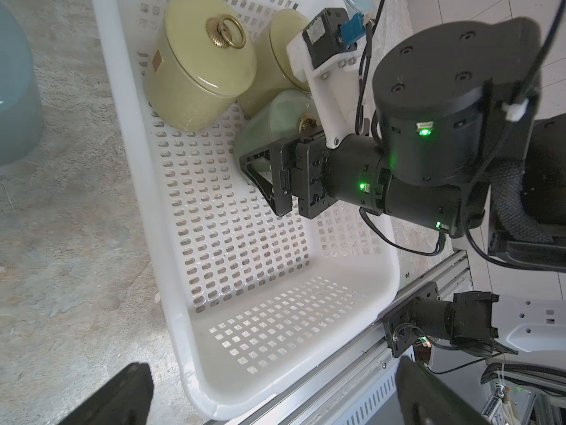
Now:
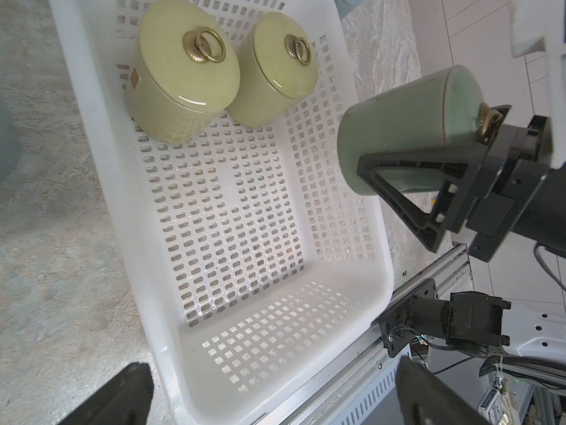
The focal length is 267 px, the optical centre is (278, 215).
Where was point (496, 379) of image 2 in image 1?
[497, 387]
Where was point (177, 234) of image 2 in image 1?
[187, 219]
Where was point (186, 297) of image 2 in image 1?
[194, 283]
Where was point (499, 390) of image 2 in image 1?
[501, 399]
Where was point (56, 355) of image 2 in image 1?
[68, 331]
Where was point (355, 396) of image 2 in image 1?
[359, 394]
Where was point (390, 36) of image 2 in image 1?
[394, 44]
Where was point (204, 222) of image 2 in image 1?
[214, 210]
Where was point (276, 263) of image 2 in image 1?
[283, 256]
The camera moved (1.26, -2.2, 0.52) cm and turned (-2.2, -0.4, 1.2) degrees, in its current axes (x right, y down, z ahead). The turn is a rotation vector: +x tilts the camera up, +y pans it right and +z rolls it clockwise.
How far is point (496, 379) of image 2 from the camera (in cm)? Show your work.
Same point in image 1: (497, 387)
Lens distortion: small, but non-square pixels can throw off triangulation
Depth ~ 71.0 cm
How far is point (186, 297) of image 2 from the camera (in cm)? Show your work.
Same point in image 1: (194, 283)
Lens distortion: small
Corrected for the turn = (194, 283) rotated by (2.2, 0.4, -1.2) degrees = (198, 274)
Shift in y = 274 - 297 = -23 px
Pixels from centre = 274 - 215 = 59 px
Depth = (focal length * move down - pixels from centre * move ahead) / shift = (267 * (-2.2) - 59 * 0.52) / (-23) = (-587.4 - 30.68) / (-23) = -618.08 / (-23) = 26.9 cm
